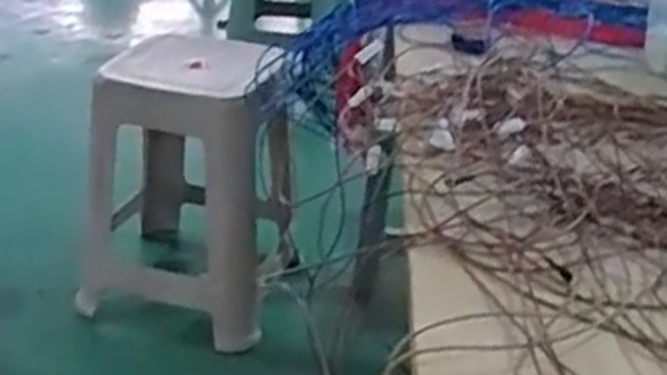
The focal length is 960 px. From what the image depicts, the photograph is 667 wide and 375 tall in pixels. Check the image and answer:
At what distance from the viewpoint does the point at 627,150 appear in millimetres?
861

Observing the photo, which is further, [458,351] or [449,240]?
[449,240]

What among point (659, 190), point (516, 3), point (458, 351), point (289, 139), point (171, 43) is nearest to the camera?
point (458, 351)

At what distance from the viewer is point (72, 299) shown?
1725 mm

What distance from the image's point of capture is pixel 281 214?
1832 millimetres

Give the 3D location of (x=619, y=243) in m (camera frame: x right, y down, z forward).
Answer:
(0.214, 0.042, 0.731)

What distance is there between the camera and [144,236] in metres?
2.052

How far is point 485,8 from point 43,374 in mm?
1038

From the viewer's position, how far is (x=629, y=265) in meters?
0.703

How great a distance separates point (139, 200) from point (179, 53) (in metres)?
0.316

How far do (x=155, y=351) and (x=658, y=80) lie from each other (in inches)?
40.60

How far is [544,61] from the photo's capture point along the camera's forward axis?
101.2cm

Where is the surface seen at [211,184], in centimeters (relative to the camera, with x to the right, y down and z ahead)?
(-23.6, -0.6, 183.1)

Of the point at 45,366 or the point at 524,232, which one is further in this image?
the point at 45,366

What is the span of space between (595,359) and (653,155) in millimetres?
322

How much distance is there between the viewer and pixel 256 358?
5.593ft

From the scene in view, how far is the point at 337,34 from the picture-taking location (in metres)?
1.269

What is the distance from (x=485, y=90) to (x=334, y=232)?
0.860 meters

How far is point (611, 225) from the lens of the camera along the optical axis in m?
0.747

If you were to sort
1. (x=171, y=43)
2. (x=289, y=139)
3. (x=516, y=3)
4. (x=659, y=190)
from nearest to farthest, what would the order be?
(x=659, y=190) → (x=516, y=3) → (x=289, y=139) → (x=171, y=43)

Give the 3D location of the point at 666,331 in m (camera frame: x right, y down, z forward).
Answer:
(0.216, 0.093, 0.635)

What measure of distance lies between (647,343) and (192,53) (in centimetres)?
130.8

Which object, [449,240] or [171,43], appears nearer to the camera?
[449,240]
